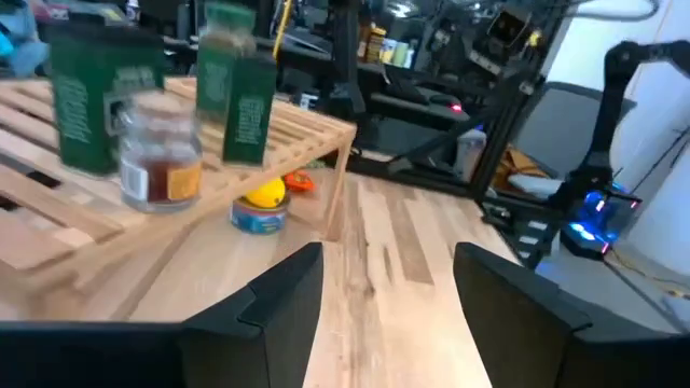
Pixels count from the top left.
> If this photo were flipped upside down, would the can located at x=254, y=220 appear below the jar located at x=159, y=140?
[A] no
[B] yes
A
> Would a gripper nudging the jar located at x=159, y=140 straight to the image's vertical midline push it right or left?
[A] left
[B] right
B
